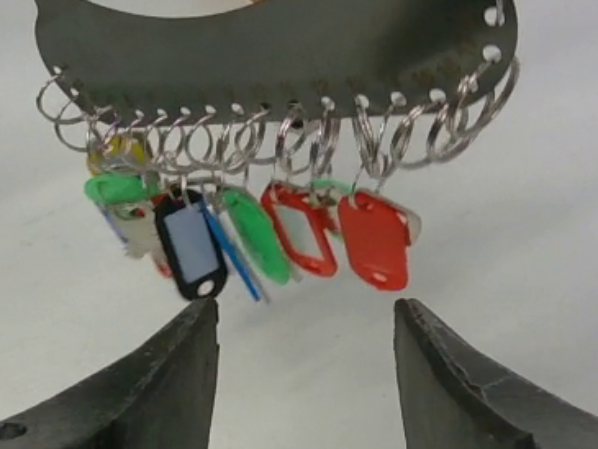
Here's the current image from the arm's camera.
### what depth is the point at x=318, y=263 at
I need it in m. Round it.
0.21 metres

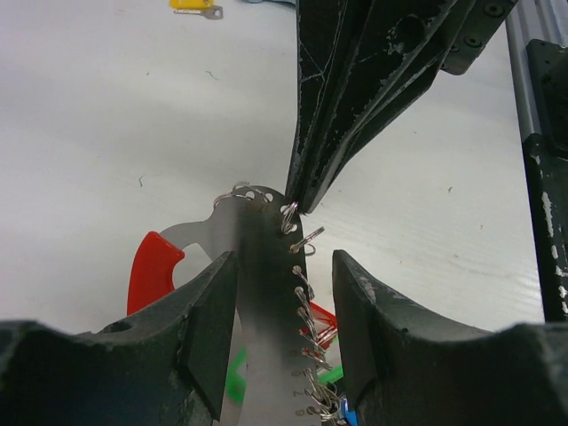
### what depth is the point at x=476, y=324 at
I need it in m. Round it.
0.23 metres

